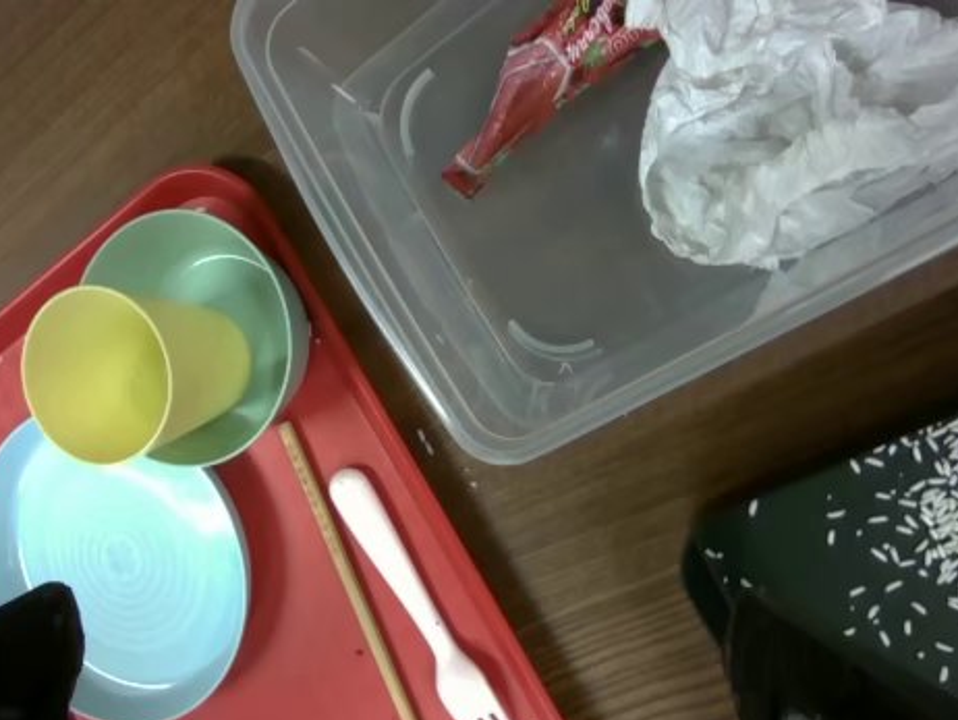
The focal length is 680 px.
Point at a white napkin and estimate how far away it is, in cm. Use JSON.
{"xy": [803, 115], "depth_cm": 25.1}
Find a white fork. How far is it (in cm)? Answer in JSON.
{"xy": [409, 602], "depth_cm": 33.1}
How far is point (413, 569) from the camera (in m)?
0.33
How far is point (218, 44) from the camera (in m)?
0.35
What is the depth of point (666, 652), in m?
0.31
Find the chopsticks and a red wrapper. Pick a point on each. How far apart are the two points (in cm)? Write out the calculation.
Chopsticks: at (347, 571), depth ~ 34.2 cm
Red wrapper: at (544, 75), depth ~ 28.0 cm
Difference across the image ~ 24.2 cm
Depth difference = 34.2 - 28.0 = 6.2 cm
Straight-line distance = sqrt(difference across the image**2 + depth difference**2) = sqrt(24.2**2 + 6.2**2) = 25.0 cm
